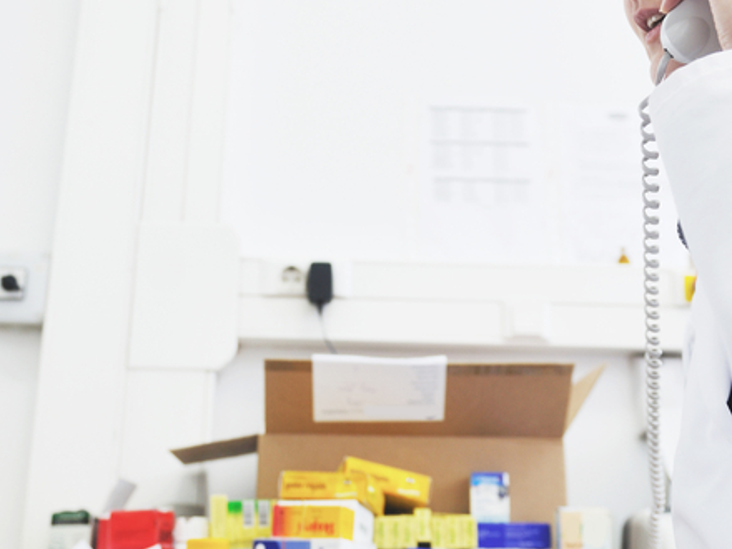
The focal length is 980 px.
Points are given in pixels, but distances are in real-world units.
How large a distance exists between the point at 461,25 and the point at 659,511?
3.48ft

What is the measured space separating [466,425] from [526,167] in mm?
639

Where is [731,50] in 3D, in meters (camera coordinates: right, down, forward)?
(0.27, -0.17, 0.73)

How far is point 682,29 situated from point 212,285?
3.56 ft

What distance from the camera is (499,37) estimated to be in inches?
81.3

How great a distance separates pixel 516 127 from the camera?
2.02 m

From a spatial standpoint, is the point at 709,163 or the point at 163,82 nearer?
the point at 709,163

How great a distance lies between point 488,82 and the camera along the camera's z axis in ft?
6.70

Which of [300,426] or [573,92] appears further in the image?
[573,92]

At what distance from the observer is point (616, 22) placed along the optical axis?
208cm

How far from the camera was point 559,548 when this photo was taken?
4.91ft

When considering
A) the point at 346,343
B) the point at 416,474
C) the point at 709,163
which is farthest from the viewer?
the point at 346,343

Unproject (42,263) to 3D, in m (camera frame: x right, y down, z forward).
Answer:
(-0.59, -0.02, 1.77)

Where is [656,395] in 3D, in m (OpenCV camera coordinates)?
(0.43, 0.17, 1.48)

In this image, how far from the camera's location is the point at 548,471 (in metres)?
1.59

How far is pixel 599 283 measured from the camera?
1868 mm

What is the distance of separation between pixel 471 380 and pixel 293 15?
3.02 ft

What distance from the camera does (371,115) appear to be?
2001 mm

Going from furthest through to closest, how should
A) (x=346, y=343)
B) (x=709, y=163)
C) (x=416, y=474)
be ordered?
1. (x=346, y=343)
2. (x=416, y=474)
3. (x=709, y=163)

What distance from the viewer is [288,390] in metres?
1.54

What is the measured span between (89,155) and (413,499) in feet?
2.88

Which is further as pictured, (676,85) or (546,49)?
(546,49)

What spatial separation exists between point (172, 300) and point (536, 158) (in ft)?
2.60
